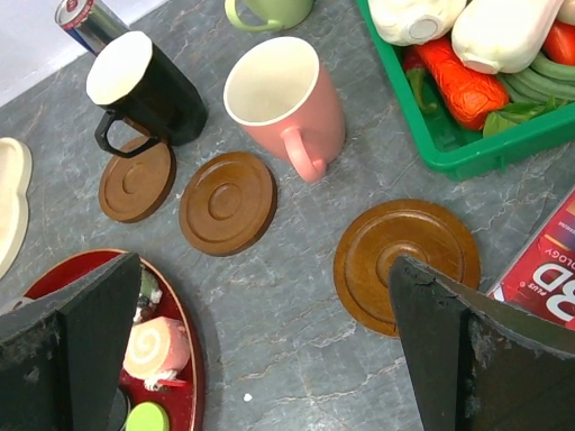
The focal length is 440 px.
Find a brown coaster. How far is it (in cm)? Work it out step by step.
Pixel: (417, 228)
Edges: (340, 298), (463, 224)
Apparent size = √((463 - 340)² + (298 - 224)²) = 144 px
Real size ≈ 10.8 cm
Distance = focal length · real size / apparent size = 440 · 10.8 / 144 = 33.0 cm
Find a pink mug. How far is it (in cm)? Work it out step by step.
Pixel: (279, 93)
Edges: (244, 55), (340, 147)
Apparent size = √((340 - 244)² + (147 - 55)²) = 133 px
Real size ≈ 11.5 cm
Distance = focal length · real size / apparent size = 440 · 11.5 / 133 = 38.0 cm
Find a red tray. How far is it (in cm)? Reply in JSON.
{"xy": [182, 403], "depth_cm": 38.4}
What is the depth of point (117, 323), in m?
0.128
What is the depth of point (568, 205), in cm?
27.3
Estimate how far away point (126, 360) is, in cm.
38.7
